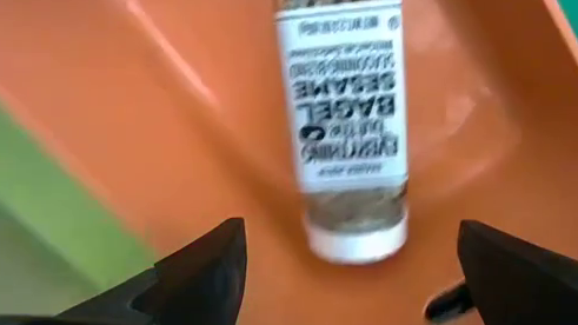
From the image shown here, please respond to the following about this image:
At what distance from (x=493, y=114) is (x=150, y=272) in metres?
0.159

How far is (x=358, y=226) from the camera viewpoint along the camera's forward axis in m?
0.147

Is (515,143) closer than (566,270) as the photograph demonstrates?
No

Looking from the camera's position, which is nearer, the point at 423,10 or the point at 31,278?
the point at 423,10

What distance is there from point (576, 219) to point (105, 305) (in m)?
0.152

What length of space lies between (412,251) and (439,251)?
0.041ft

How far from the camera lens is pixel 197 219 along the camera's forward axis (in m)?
0.142

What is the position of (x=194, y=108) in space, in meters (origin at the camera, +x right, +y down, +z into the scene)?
(-0.042, -0.024, 0.176)

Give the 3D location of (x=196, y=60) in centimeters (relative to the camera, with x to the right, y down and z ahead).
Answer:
(-4.1, -4.6, 17.5)

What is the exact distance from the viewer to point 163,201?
134 mm

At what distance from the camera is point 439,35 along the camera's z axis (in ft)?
0.526

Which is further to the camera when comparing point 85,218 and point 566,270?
point 85,218

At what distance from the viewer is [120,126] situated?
0.451 feet

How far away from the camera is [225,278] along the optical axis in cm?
8.8

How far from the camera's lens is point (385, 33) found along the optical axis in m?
0.122

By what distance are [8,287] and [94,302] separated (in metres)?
0.180

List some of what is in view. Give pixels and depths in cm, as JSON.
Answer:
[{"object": "seasoning jar", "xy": [343, 120], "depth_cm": 13.4}]

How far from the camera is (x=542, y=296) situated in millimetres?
67
